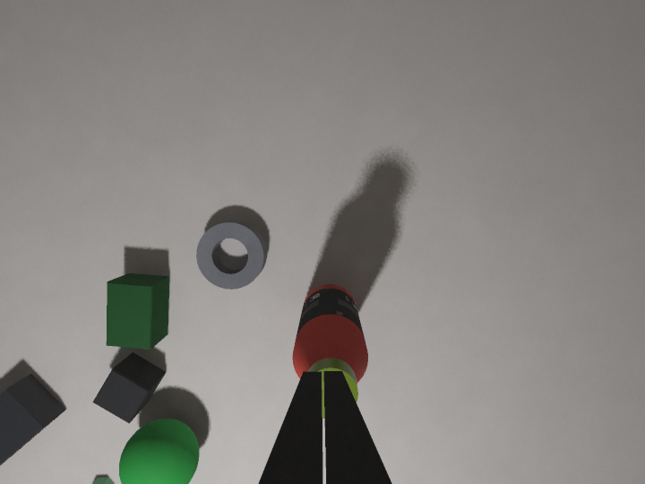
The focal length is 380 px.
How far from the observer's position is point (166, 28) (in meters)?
0.334

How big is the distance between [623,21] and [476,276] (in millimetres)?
250

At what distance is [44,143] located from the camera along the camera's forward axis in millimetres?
347

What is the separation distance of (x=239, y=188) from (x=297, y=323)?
0.449ft

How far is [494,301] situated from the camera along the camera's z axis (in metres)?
0.359

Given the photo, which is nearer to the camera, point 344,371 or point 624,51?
point 344,371

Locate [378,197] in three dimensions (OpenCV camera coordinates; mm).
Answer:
(51, -40, 349)

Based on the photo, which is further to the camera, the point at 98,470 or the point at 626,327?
the point at 98,470

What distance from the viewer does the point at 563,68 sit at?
333 mm

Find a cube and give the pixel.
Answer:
(129, 387)

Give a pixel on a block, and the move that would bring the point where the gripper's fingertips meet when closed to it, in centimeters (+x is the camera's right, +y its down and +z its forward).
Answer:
[137,310], offset (-15.7, 1.3, 20.6)

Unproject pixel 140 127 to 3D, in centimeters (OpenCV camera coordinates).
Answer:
(-16.4, -10.2, 34.4)

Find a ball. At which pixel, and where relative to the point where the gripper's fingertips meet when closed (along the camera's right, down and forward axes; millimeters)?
(160, 454), offset (-136, 133, 201)

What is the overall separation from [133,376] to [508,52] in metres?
0.434

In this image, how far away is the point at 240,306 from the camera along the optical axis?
36.3cm

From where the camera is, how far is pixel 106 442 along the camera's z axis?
38.2 centimetres

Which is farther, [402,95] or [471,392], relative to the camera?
[471,392]

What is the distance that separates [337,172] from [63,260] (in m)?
0.269

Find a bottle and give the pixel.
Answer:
(331, 337)

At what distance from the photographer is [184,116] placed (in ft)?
1.124

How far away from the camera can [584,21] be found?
328mm
